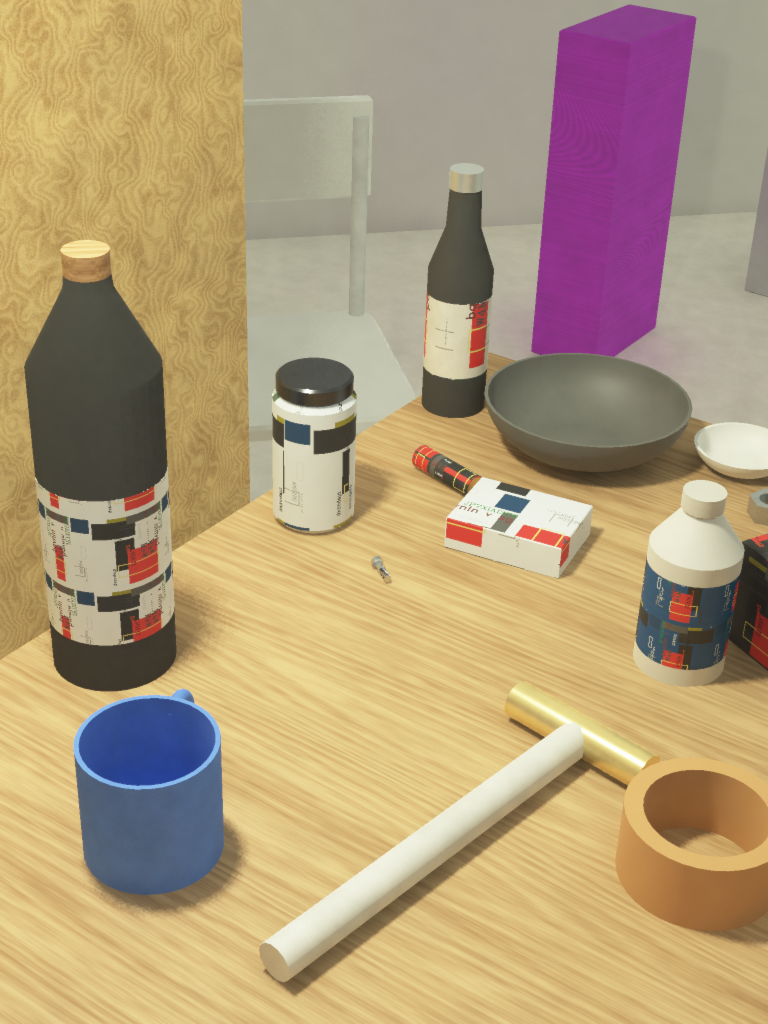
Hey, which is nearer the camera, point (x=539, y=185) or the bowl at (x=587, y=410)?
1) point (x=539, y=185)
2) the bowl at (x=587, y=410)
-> 2) the bowl at (x=587, y=410)
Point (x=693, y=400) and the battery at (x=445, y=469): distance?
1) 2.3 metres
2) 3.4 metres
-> 1) 2.3 metres
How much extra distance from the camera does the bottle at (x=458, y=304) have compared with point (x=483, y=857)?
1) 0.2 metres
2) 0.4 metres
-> 2) 0.4 metres
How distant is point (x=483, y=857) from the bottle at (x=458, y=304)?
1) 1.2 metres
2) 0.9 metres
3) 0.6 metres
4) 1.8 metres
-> 3) 0.6 metres
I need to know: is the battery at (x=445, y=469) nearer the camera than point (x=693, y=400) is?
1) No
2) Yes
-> 2) Yes
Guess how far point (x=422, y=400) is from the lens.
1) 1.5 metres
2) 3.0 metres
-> 1) 1.5 metres
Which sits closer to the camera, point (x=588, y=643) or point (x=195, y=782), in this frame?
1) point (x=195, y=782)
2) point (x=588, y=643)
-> 1) point (x=195, y=782)
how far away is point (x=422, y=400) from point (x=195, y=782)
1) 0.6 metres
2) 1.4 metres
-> 1) 0.6 metres
